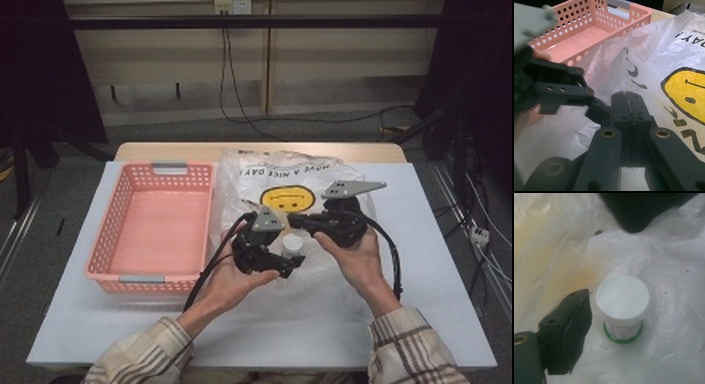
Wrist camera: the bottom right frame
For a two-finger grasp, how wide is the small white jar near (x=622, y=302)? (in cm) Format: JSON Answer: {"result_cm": 3.3}
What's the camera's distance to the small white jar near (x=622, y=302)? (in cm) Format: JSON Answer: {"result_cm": 12.2}
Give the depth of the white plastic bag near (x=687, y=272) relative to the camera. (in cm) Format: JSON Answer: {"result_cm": 21.6}
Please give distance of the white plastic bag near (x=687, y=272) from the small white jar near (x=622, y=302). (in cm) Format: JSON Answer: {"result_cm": 12.3}
